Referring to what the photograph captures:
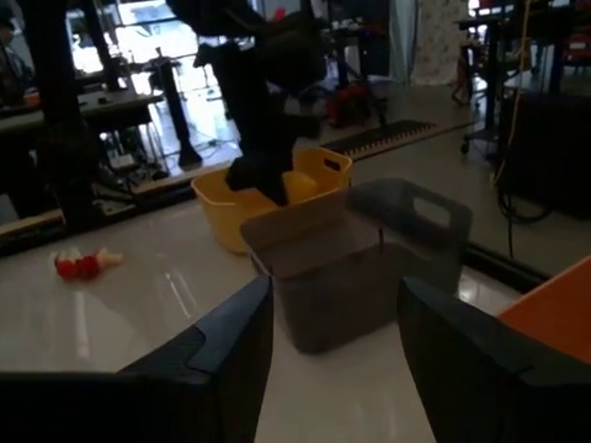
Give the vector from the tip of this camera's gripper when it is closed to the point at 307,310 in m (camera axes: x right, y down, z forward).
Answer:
(-0.003, 0.052, 0.209)

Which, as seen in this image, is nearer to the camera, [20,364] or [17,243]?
[20,364]

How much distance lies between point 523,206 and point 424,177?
681 millimetres

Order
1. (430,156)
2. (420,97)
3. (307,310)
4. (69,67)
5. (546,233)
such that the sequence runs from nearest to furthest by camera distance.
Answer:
(307,310) < (69,67) < (546,233) < (430,156) < (420,97)

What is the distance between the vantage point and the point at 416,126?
378.3cm

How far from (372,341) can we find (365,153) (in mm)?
3081

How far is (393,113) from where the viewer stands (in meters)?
4.277

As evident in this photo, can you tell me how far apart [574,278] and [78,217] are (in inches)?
25.55

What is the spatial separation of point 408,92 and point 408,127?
1.492 meters

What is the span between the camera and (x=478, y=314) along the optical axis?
0.261 ft

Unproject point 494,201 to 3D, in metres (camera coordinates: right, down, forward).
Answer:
(1.144, -0.117, 2.269)

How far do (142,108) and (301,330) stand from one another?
908mm

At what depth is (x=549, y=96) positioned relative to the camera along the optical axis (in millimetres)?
1950

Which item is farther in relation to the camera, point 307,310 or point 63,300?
point 63,300

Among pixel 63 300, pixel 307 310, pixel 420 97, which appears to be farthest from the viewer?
pixel 420 97

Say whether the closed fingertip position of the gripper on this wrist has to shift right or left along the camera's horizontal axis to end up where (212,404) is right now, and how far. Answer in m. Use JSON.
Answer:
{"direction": "left", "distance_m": 0.024}

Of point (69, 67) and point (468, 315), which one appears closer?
point (468, 315)

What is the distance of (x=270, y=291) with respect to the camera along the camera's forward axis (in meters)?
0.095

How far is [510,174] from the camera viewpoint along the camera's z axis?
2.201 m

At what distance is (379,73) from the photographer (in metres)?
5.241

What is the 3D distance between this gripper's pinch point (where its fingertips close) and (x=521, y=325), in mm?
192

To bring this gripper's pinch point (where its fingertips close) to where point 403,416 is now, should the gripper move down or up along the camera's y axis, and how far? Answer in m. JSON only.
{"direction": "down", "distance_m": 0.113}

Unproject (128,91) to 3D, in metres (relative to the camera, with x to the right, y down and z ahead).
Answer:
(-0.494, -0.385, 1.186)

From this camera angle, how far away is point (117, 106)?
1.005m

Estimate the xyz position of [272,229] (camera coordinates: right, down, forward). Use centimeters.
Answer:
(-2.4, 0.9, 42.7)

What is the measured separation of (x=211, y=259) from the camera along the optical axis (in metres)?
0.507

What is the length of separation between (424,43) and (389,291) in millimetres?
5298
